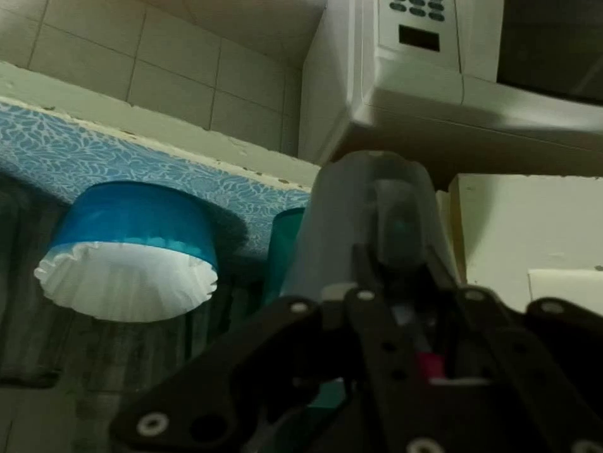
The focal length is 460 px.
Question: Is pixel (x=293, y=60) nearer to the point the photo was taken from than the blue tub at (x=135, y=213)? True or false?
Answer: false

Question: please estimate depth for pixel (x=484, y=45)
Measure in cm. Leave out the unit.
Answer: 40.0

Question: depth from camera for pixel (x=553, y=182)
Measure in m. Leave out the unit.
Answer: 0.331

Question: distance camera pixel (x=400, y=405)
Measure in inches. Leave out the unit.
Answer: 3.1

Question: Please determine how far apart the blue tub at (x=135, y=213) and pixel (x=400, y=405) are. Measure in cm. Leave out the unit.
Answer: 26.3

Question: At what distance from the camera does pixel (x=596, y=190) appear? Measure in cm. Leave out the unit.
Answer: 32.8

